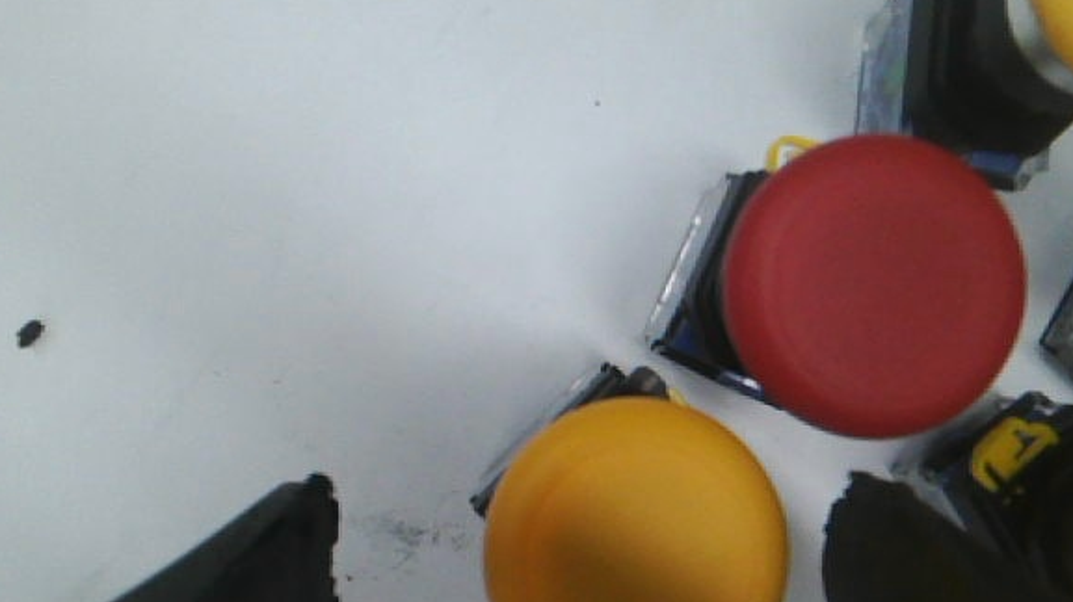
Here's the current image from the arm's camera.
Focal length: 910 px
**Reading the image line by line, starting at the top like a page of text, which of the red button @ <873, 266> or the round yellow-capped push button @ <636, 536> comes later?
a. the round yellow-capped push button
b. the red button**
a. the round yellow-capped push button

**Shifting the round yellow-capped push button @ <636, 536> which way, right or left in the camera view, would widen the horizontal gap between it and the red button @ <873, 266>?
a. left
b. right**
a. left

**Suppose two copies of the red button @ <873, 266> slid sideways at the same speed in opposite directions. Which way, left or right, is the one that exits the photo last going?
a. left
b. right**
a. left

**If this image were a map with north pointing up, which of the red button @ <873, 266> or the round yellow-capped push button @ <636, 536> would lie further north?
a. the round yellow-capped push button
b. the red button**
b. the red button

